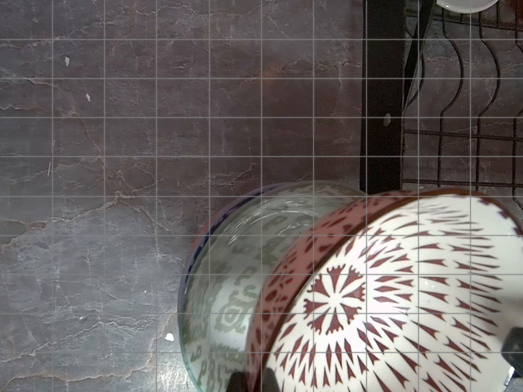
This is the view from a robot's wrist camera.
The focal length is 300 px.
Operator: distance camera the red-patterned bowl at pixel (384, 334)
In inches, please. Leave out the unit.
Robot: 5.8
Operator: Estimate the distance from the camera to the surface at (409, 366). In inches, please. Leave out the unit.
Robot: 5.5
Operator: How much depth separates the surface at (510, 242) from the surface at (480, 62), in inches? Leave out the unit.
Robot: 6.4
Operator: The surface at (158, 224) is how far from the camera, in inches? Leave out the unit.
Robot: 9.2
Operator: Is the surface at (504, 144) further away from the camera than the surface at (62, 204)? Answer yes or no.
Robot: Yes
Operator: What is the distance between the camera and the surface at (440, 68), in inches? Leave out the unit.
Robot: 10.6
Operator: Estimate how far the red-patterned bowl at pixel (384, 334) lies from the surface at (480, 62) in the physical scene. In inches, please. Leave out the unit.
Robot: 9.7
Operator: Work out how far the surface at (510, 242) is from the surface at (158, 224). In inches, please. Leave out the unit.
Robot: 8.2
